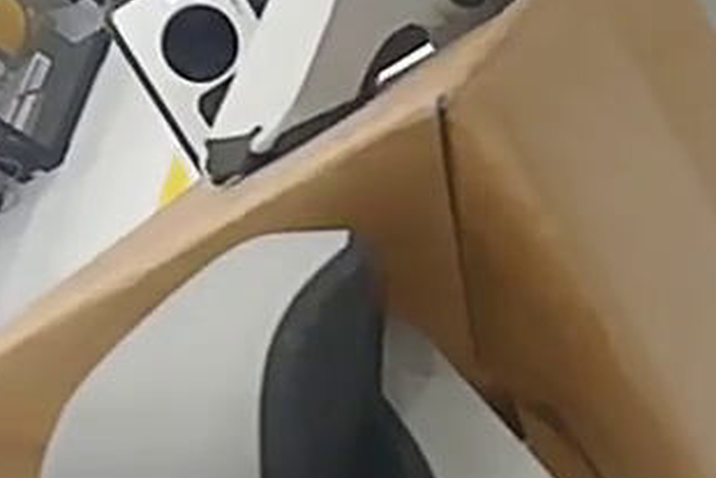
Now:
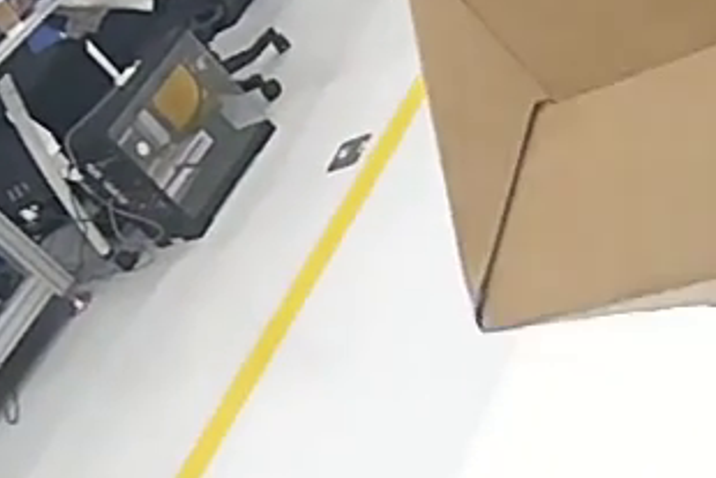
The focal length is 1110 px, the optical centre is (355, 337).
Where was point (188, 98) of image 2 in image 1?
[14, 20]
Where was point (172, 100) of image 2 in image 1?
out of view
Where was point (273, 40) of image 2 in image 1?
out of view
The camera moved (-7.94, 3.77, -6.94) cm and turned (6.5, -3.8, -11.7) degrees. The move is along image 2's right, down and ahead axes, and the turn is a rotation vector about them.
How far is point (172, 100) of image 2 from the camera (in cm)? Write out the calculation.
Same point in image 1: out of view, so can't triangulate
Depth ≈ 326.2 cm
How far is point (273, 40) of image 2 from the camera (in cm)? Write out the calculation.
Same point in image 1: out of view, so can't triangulate
Depth ≈ 384.9 cm
